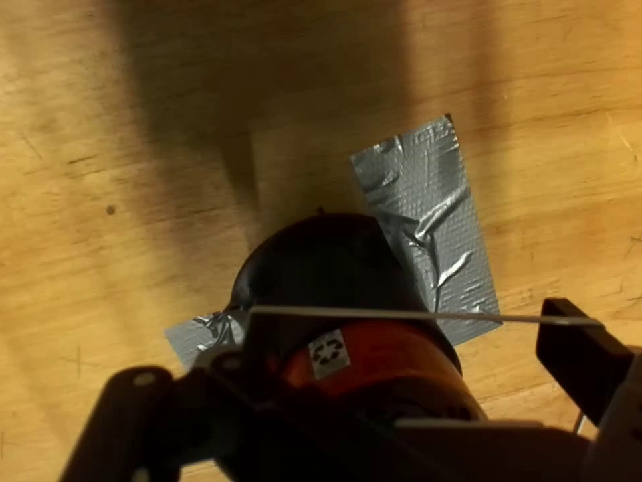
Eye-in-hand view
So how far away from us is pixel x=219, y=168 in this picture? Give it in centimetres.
21.3 cm

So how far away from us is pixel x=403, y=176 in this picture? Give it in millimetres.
227 mm

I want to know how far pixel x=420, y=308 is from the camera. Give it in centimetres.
20.7 cm

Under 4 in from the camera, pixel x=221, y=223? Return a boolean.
false

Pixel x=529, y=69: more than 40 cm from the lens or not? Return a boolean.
false

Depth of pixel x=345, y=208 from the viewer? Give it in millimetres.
231 mm

